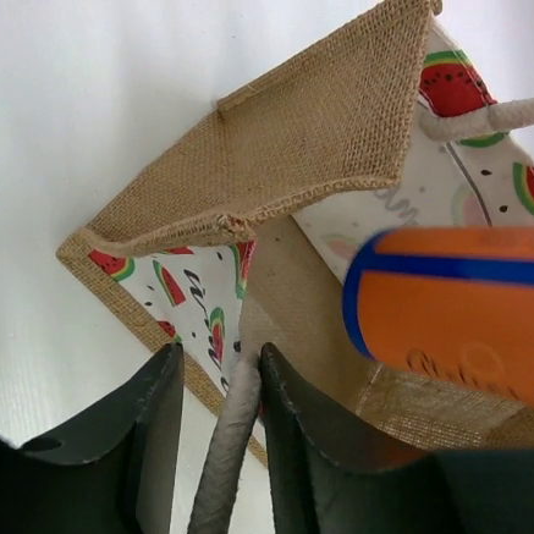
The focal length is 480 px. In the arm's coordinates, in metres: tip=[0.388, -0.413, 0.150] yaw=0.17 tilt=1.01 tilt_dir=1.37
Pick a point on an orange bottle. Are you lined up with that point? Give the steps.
Orange bottle: at (479, 318)
Going straight down, the gripper lands at: (102, 337)
Gap right in the image ≈ 0.063 m
Gap up in the image ≈ 0.011 m
Image right, in the arm's axes = (cos(yaw), sin(yaw)) = (cos(0.17), sin(0.17)) = (0.986, 0.169)
Image up, in the arm's axes = (-sin(yaw), cos(yaw)) = (-0.169, 0.986)
Move = gap right × image right + gap up × image up = 0.063 × (0.986, 0.169) + 0.011 × (-0.169, 0.986) = (0.060, 0.021) m
New position = tip + move = (0.388, -0.413) + (0.060, 0.021) = (0.448, -0.392) m
Distance to move = √(0.060² + 0.021²) = 0.064 m
Lined up (within 0.02 m)? 0.064 ≥ 0.02, so no
